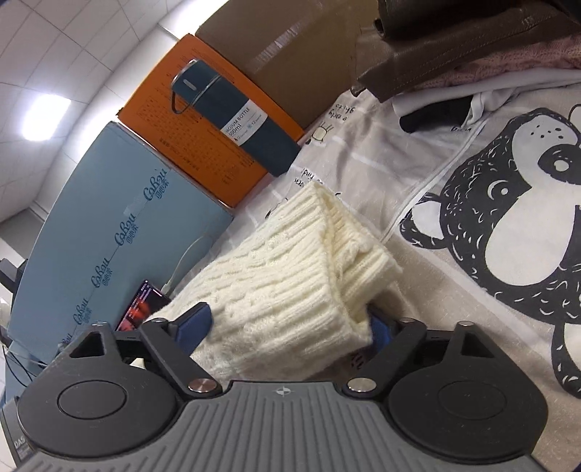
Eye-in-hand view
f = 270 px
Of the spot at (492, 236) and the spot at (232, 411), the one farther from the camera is the spot at (492, 236).
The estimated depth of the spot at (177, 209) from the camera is 41.4 cm.
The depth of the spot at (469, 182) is 13.7 cm.
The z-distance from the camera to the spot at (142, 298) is 39.3 cm.
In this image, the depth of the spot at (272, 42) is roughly 37.4 cm.
